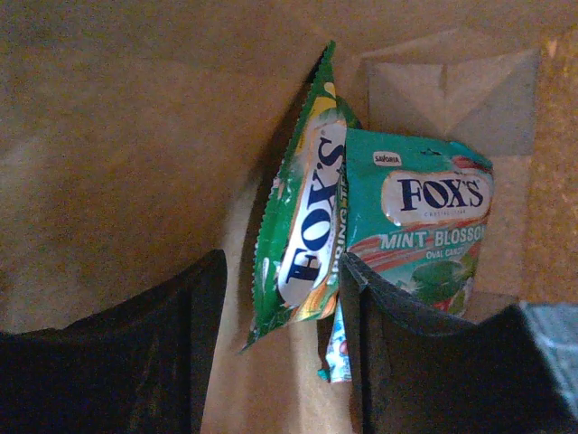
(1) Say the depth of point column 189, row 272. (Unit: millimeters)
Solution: 114
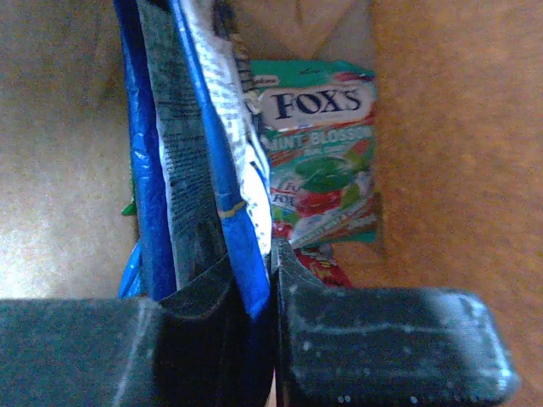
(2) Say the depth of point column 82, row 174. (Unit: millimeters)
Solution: 218
